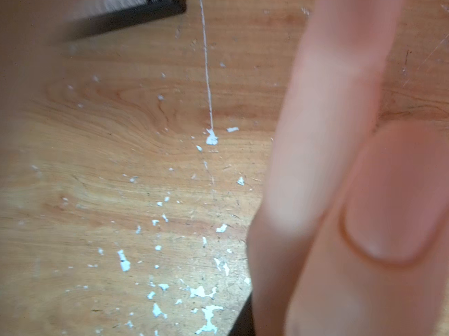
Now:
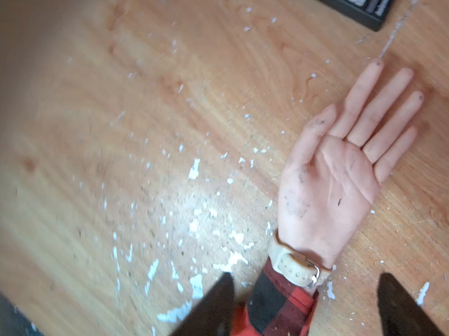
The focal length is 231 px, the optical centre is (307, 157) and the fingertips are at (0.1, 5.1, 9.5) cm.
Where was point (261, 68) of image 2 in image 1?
[114, 128]
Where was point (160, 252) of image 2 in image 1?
out of view
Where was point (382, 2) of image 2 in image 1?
out of view
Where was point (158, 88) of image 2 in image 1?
[48, 215]
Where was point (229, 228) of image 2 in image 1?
[187, 289]
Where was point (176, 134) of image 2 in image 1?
[89, 243]
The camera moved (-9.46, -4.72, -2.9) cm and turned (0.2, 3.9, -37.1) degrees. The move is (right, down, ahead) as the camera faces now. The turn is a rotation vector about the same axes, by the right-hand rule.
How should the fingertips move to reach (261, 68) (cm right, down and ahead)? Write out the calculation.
Same point in image 1: (114, 128)
Lens distortion: small
Without the rotation = (114, 128) rotated by (-0.2, -3.9, 37.1) degrees = (148, 6)
Shift in x = 148 - 261 = -113 px
Pixels from centre = 148 - 307 = -159 px
Depth = (focal length × move right - pixels from centre × move ahead) / shift = (231 × (-9.46) - (-159) × (-2.9)) / (-113) = (-2185.26 - 461.1) / (-113) = -2646.36 / (-113) = 23.4 cm
Right of the camera ≈ -4.7 cm
Down from the camera ≈ -8.5 cm
From the fingertips = (right, down, depth) - fingertips = (-4.7, -8.5, 23.4) - (0.1, 5.1, 9.5) = (-4.8, -13.6, 13.9) cm
If I closed now, would that point be between the fingertips? no
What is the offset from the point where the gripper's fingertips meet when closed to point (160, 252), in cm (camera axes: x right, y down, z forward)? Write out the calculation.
Same point in image 1: out of view, so can't triangulate
Estimated depth ≈ 23.7 cm
Right of the camera ≈ -15.1 cm
Down from the camera ≈ 9.2 cm
From the fingertips = (right, down, depth) - fingertips = (-15.1, 9.2, 23.7) - (0.1, 5.1, 9.5) = (-15.2, 4.1, 14.2) cm
If I closed now, would that point be between the fingertips? no
